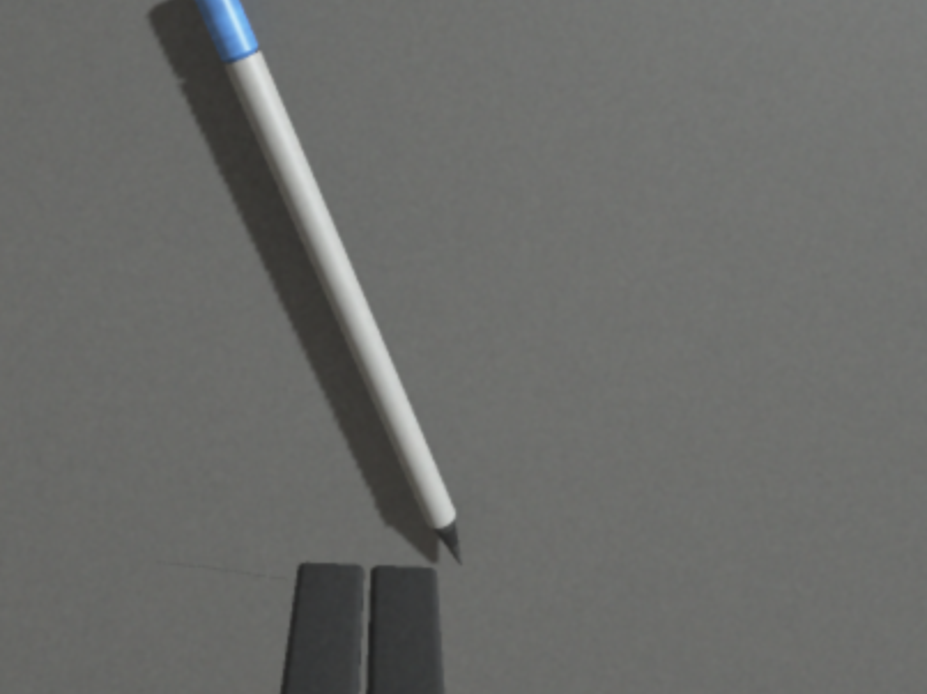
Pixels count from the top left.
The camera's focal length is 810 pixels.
Operator: The pen at (325, 249) sideways from the fingers: how far?
Robot: 1.0 cm left
Operator: What distance is the pen at (325, 249) from the camera at?
(1) 8.1 cm (2) 34.6 cm (3) 3.9 cm (4) 16.7 cm
Robot: (4) 16.7 cm
Operator: my fingertips and the spot at (118, 201): how far apart?
(1) 20.0 cm (2) 9.3 cm (3) 13.6 cm (4) 6.3 cm
Robot: (2) 9.3 cm
Operator: does the gripper need to shift right to line up with the spot at (590, 125)
(1) No (2) Yes
Robot: (2) Yes
Operator: The spot at (590, 125): how far in front of the fingers, along the direction the hand points?
(1) 27.7 cm (2) 56.8 cm (3) 13.5 cm (4) 6.6 cm
Robot: (4) 6.6 cm
